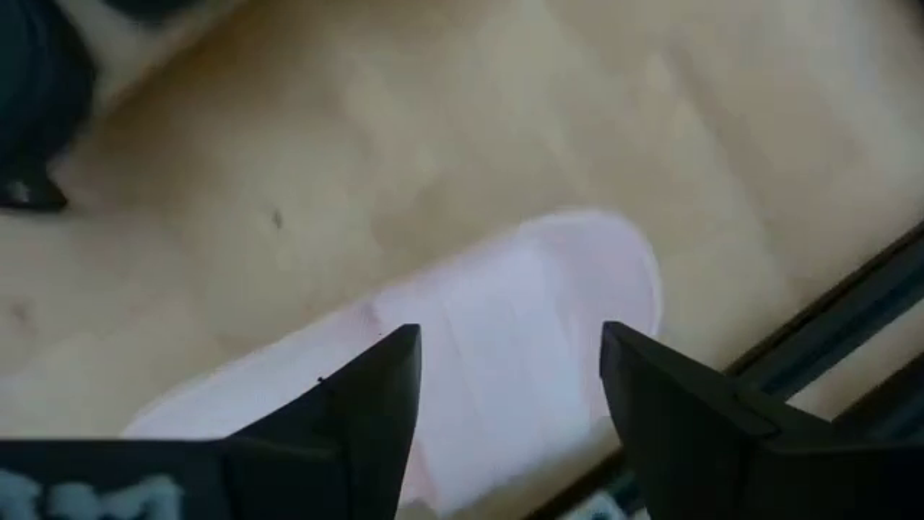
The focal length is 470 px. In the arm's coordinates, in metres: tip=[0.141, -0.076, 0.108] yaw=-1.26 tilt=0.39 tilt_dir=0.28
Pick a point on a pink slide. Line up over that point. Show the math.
Pink slide: at (511, 305)
Going straight down, the gripper lands at: (481, 306)
Gap right in the image ~ 0.013 m
Gap up in the image ~ 0.001 m
Image right, in the arm's axes = (cos(yaw), sin(yaw)) = (cos(-1.26), sin(-1.26)) = (0.306, -0.952)
Image up, in the arm's axes = (-sin(yaw), cos(yaw)) = (0.952, 0.306)
Move = gap right * image right + gap up * image up = 0.013 * (0.306, -0.952) + 0.001 * (0.952, 0.306) = (0.005, -0.012) m
Goal = tip + move = (0.141, -0.076) + (0.005, -0.012) = (0.146, -0.088) m
Length of the move = sqrt(0.005**2 + (-0.012)**2) = 0.013 m
Lined up before the move (within 0.02 m)? 0.013 < 0.02, so yes
